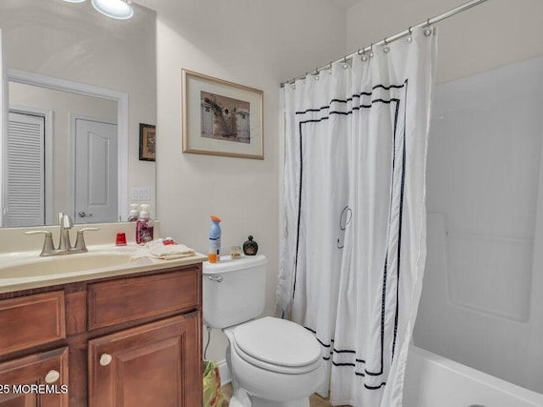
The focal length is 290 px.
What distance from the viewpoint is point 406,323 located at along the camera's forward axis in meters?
1.33

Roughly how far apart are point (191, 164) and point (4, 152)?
79 cm

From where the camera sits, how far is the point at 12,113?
4.10 feet

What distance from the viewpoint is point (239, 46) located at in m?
1.86

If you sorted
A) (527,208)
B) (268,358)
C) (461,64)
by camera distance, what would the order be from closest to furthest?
(268,358) < (527,208) < (461,64)

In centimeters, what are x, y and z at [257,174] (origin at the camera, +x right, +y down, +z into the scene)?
(-10, -20, 197)

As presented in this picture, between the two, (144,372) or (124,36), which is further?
(124,36)

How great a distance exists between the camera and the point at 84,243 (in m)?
1.29

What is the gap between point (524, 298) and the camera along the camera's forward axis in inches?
57.8

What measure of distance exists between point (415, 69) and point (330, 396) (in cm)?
176

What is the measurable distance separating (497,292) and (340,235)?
2.98 ft

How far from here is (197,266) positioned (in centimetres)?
114

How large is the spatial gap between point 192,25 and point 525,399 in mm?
2276

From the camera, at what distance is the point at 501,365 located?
1.51 meters

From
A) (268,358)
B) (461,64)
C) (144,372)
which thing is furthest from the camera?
(461,64)

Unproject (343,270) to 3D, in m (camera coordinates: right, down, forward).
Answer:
(0.40, 0.37, 1.61)

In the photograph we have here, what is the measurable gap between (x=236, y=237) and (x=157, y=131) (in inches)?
30.7

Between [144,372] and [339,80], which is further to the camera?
[339,80]

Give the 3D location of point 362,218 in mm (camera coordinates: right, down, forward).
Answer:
(477, 79, 1503)

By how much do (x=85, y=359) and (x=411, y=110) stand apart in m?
1.56

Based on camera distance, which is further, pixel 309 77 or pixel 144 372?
pixel 309 77

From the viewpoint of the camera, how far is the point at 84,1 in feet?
4.52

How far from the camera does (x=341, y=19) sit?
2.43 meters
